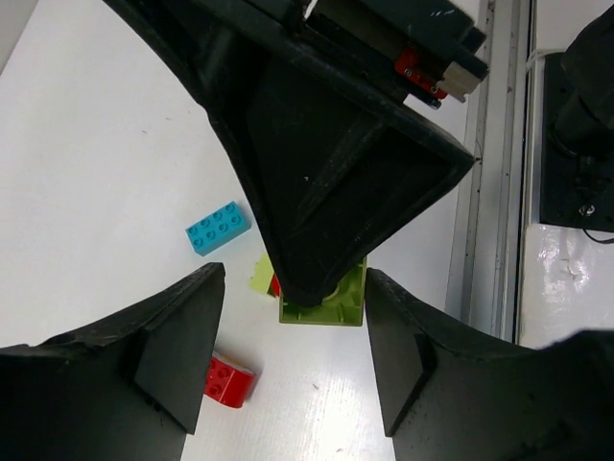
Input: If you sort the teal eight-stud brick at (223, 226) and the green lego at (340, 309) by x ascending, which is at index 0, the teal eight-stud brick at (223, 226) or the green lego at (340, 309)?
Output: The teal eight-stud brick.
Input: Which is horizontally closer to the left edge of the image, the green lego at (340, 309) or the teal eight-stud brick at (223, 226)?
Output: The teal eight-stud brick.
